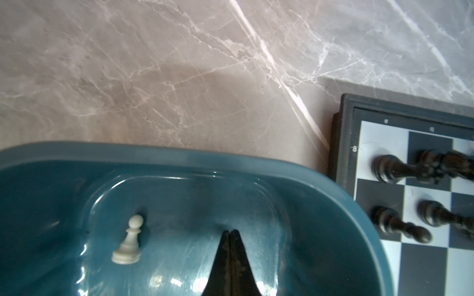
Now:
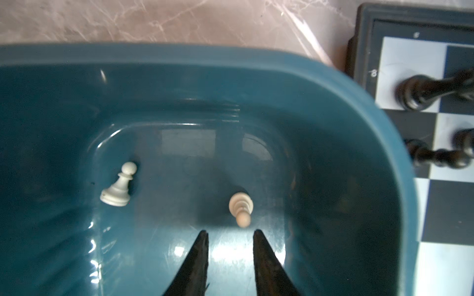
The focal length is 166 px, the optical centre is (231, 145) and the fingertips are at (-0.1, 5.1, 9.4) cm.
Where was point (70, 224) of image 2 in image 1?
[59, 278]
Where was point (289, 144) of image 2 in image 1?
[283, 202]
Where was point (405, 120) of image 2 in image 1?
[380, 189]
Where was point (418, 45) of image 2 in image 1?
[387, 129]
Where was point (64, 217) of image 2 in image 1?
[53, 272]
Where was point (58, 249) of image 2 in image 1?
out of view
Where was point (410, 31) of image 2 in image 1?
[381, 118]
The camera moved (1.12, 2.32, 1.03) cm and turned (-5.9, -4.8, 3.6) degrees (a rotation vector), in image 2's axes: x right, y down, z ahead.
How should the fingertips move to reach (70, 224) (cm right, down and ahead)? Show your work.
Same point in image 1: (59, 278)
Lens distortion: small
Corrected for the turn = (59, 278) rotated by (5.9, 4.8, -3.6) degrees = (103, 252)
Disparity in x = 103 - 70 = 33 px
Pixels from centre = 103 - 231 = -128 px
Depth = (focal length · move right - pixels from centre · move ahead) / disparity = (166 · 1.12 - (-128) · 1.03) / 33 = (185.92 - (-131.84)) / 33 = 317.76 / 33 = 9.6 cm
Right of the camera ≈ -9.3 cm
Down from the camera ≈ 4.3 cm
From the fingertips = (right, down, depth) - fingertips = (-9.3, 4.3, 9.6) - (-0.1, 5.1, 9.4) = (-9.2, -0.8, 0.2) cm
Between the fingers? no
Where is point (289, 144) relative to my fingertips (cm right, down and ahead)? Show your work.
Same point in image 1: (283, 202)
Lens distortion: small, but non-square pixels can throw off triangulation
Depth ≈ 10.1 cm
Right of the camera = (x - centre x) · depth / focal length = (289 - 231) · 10.1 / 166 = 3.5 cm
Down from the camera = (y - centre y) · depth / focal length = (144 - 145) · 10.1 / 166 = -0.1 cm
From the fingertips = (right, down, depth) - fingertips = (3.5, -0.1, 10.1) - (-0.1, 5.1, 9.4) = (3.6, -5.2, 0.7) cm
Between the fingers? no
